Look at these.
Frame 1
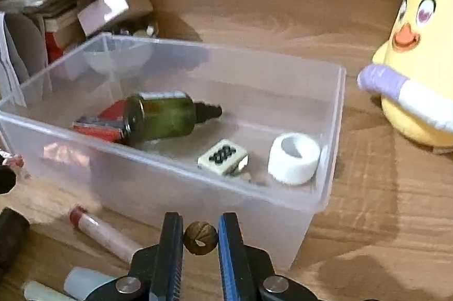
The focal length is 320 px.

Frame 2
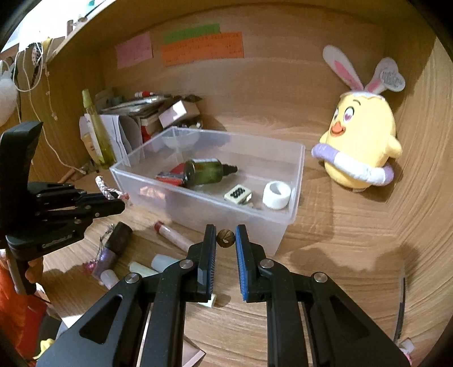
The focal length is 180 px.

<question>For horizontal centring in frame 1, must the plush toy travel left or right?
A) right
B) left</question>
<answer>B)</answer>
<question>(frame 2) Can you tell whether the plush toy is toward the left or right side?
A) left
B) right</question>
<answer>B)</answer>
